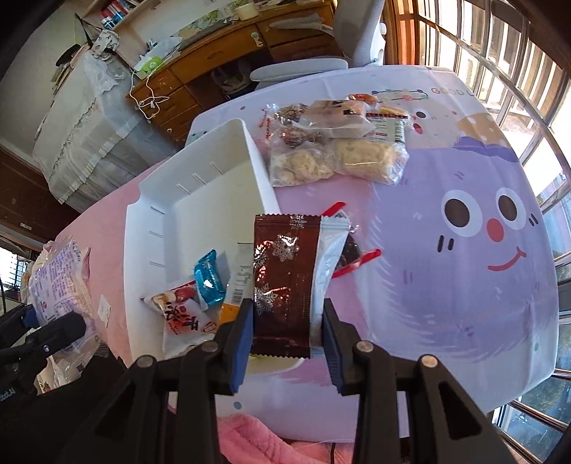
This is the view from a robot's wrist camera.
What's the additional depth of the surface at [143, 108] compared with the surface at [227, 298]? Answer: Taking the surface at [227, 298] as the reference, the surface at [143, 108] is farther away by 703 millimeters.
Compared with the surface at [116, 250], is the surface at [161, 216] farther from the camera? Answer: nope
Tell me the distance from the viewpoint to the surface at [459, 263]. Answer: The depth at the surface at [459, 263] is 203 millimeters.
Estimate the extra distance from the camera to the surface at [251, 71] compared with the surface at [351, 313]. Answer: The extra depth of the surface at [251, 71] over the surface at [351, 313] is 961 millimeters.
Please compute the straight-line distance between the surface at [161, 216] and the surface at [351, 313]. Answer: From the surface at [161, 216] to the surface at [351, 313] it is 377 millimeters.
